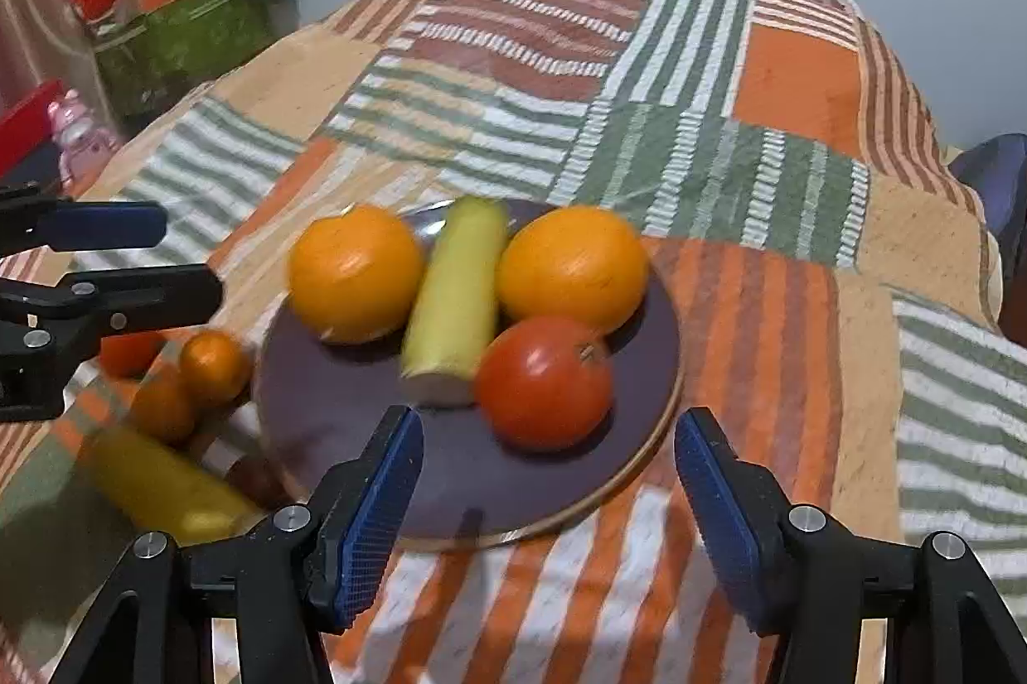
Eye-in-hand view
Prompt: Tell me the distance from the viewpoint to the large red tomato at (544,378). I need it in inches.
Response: Roughly 6.6 in.

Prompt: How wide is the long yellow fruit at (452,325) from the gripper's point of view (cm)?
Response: Roughly 3.5 cm.

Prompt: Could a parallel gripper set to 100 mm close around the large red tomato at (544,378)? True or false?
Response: True.

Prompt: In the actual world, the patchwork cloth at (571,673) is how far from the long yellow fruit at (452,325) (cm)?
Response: Roughly 13.7 cm.

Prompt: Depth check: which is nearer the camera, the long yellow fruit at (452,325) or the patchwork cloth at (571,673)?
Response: The patchwork cloth.

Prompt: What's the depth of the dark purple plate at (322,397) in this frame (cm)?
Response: Roughly 21.3 cm.

